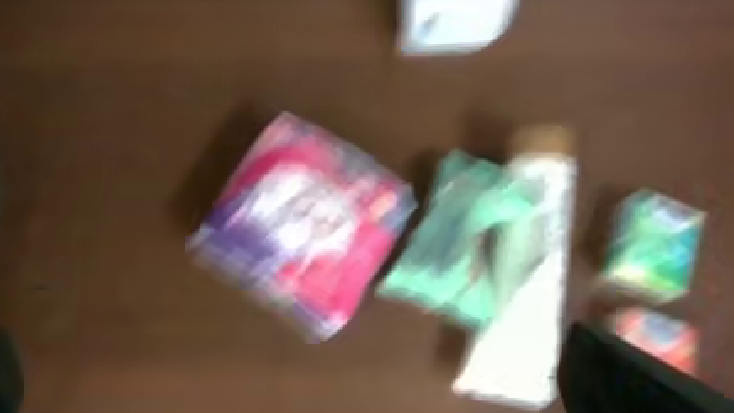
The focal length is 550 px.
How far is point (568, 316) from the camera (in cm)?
44.5
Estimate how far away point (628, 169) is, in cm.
48.4
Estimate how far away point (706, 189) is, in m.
0.477
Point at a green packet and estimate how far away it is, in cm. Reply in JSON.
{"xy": [660, 223], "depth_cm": 43.8}
